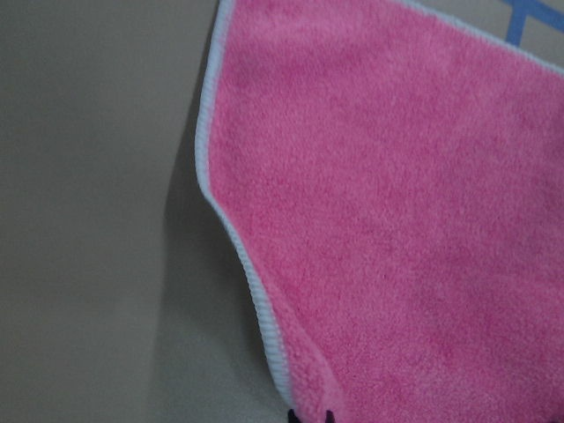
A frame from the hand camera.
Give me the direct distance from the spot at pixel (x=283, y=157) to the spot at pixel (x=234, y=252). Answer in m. 0.052m
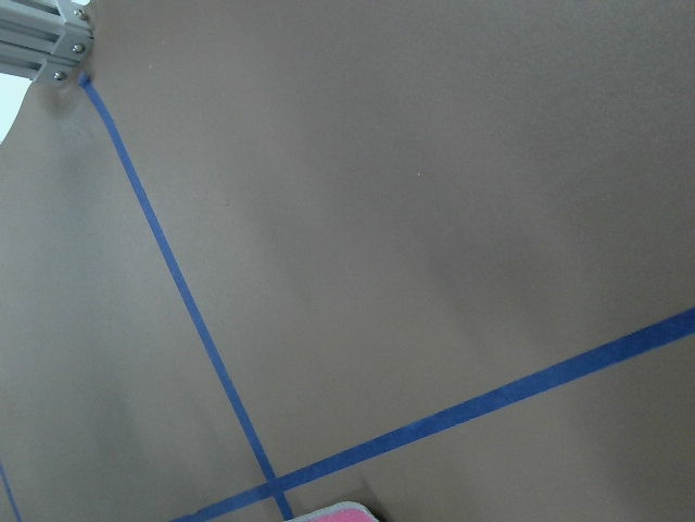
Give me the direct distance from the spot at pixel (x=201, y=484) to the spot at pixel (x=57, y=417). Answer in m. 0.202m
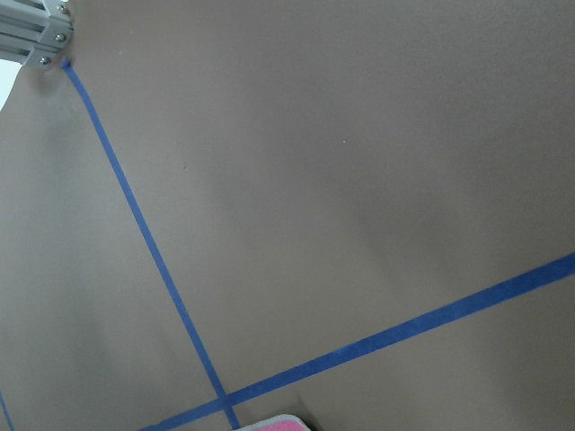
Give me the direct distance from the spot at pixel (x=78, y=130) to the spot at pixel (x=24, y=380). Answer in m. 0.339m
